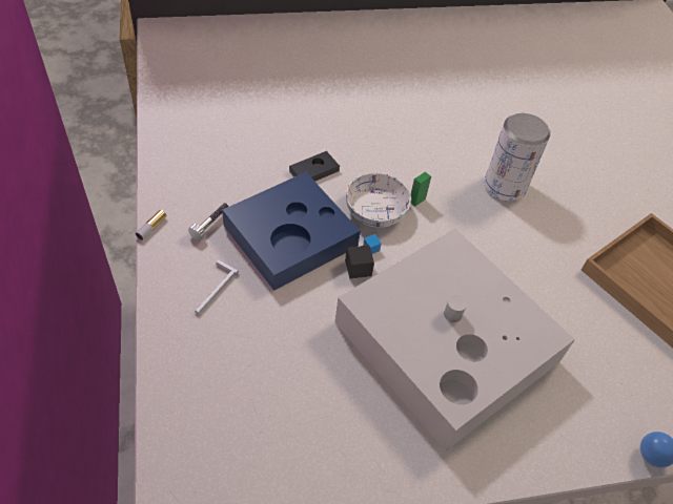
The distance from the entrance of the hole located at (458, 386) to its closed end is 27 millimeters.
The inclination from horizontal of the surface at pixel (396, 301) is 0°.
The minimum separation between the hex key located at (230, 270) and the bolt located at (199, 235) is 40 millimeters.
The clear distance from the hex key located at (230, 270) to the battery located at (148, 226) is 105 millimeters.
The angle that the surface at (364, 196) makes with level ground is 1°.
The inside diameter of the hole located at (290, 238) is 54 millimeters.
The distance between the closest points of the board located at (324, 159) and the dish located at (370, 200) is 47 millimeters.
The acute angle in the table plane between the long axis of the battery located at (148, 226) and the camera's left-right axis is 59°.
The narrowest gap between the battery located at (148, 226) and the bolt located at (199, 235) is 44 millimeters.
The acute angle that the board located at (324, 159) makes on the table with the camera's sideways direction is 33°.
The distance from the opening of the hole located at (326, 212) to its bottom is 8 millimeters.
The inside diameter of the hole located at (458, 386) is 44 millimeters.
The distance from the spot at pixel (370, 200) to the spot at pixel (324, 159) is 102 millimeters.
